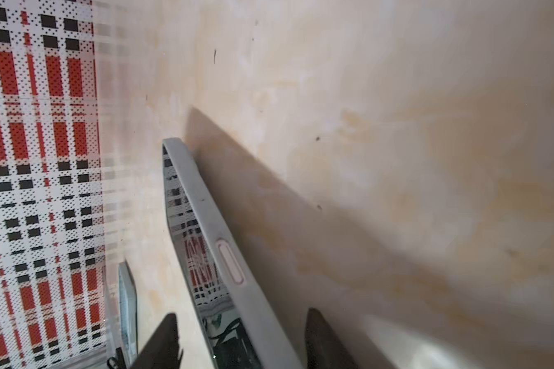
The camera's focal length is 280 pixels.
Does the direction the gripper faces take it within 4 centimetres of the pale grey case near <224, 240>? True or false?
true
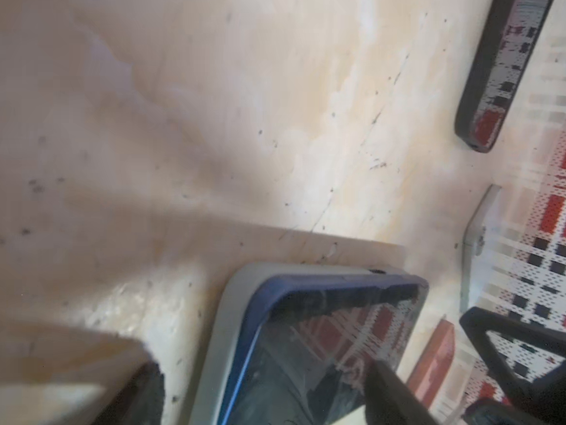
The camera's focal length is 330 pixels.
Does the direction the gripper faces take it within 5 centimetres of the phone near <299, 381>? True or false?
true
